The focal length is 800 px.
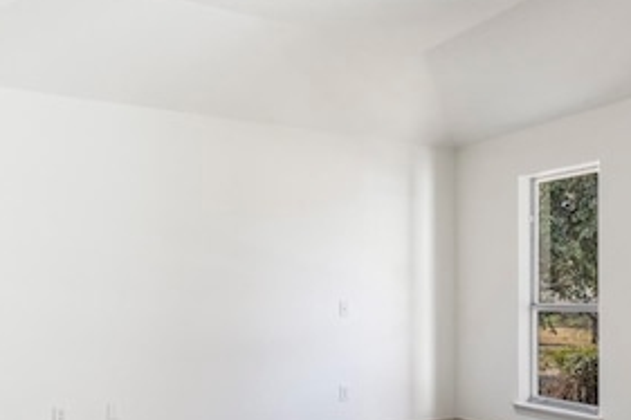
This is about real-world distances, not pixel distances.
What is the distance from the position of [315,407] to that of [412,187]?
200cm

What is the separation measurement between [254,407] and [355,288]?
1231mm

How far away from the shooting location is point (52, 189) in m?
5.61

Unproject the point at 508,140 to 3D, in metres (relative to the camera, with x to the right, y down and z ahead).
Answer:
(1.55, -0.56, 6.32)

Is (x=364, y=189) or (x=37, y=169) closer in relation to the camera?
(x=37, y=169)

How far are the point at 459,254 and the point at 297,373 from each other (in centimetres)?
178

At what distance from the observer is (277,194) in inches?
247

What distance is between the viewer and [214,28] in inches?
201

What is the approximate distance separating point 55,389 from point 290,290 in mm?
1762

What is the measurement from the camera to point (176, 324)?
5.83 meters

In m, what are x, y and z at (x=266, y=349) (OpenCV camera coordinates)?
(-0.36, 1.06, 6.10)

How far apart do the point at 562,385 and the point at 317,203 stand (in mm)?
2371

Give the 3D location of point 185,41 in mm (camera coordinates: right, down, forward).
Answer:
(-764, -1016, 5233)

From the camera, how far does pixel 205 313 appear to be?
5931 mm

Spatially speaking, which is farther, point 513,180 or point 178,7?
point 513,180

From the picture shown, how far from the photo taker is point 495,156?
6.48 m

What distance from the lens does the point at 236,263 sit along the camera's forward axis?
6074mm

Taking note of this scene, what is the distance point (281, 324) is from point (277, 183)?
108cm

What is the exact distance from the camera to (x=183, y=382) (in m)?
5.81

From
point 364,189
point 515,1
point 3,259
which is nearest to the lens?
point 515,1

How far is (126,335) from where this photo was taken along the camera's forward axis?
5.68m

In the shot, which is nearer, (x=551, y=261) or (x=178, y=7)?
(x=178, y=7)

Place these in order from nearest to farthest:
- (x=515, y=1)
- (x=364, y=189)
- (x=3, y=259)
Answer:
1. (x=515, y=1)
2. (x=3, y=259)
3. (x=364, y=189)
